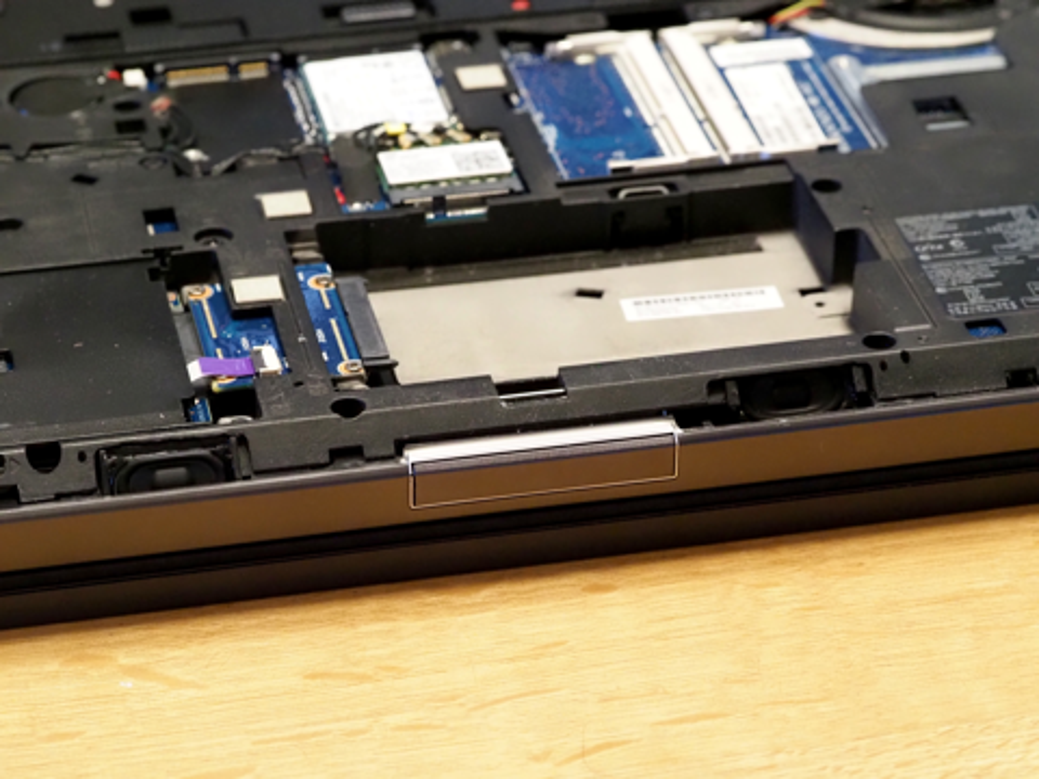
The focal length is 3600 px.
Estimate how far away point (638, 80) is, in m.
0.857
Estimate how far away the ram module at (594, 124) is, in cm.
86.5
